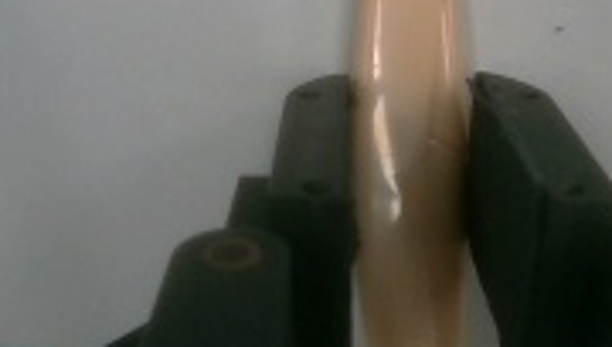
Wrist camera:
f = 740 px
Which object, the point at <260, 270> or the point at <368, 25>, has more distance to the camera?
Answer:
point at <368, 25>
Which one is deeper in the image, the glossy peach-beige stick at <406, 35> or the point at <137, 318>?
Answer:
point at <137, 318>
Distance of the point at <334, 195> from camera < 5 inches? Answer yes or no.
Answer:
Yes
